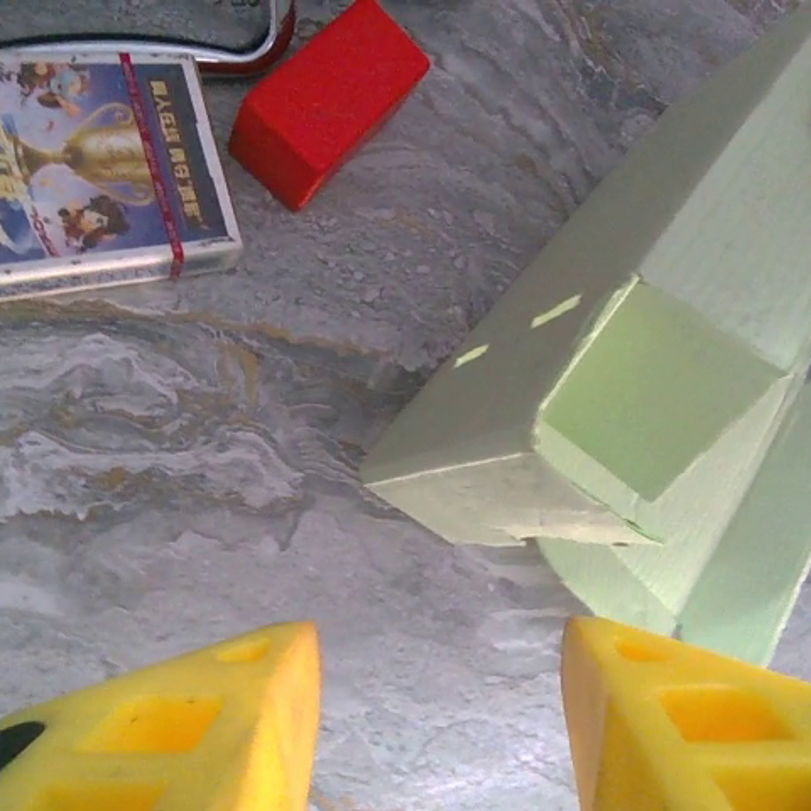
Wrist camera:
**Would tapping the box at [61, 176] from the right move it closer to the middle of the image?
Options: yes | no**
no

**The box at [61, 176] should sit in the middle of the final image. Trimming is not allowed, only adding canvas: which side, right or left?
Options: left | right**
left

